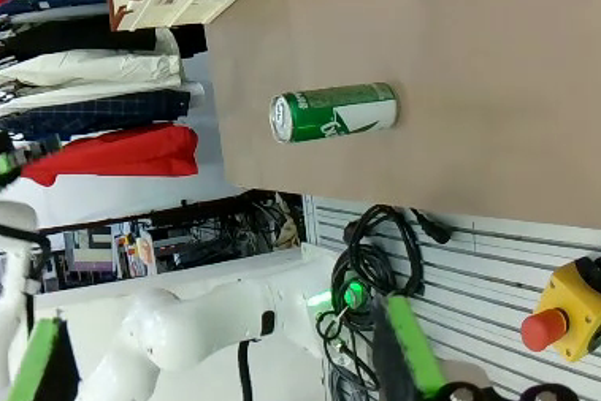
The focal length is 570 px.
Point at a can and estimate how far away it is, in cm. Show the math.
Position in the image: (325, 113)
Edges: (270, 120), (397, 102)
Size in pixels = √((397 - 270)² + (120 - 102)²) = 128 px
Actual size ≈ 13.9 cm
Distance from the camera = focal length · actual size / size in pixels = 570 · 13.9 / 128 = 61.9 cm
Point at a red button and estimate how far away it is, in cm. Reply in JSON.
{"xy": [544, 327], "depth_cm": 47.5}
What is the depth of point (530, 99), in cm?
41.8
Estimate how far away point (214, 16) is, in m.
1.113
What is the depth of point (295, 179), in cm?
88.3
